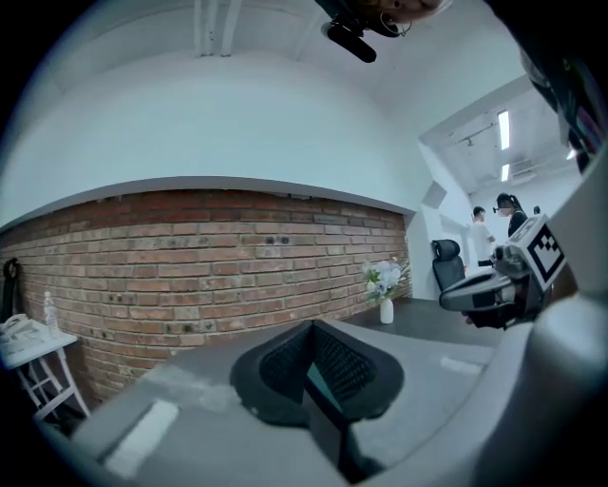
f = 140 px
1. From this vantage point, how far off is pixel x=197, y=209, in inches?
around 20.3 in
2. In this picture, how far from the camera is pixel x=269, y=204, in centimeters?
around 65.1 cm
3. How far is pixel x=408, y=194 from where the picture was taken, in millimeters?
around 976 mm
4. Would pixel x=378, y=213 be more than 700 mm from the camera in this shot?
yes
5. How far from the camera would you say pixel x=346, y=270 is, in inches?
around 30.3 in
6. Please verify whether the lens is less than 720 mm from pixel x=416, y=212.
no
